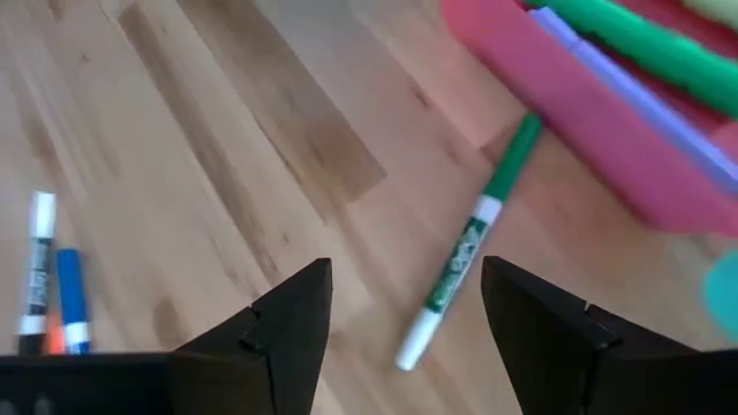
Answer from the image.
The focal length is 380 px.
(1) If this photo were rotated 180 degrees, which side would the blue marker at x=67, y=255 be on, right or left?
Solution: right
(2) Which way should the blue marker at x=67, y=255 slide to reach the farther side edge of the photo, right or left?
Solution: right
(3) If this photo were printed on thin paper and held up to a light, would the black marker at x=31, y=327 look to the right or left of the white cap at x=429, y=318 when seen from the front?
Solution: left
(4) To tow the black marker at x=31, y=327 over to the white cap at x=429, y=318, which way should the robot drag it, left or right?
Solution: right
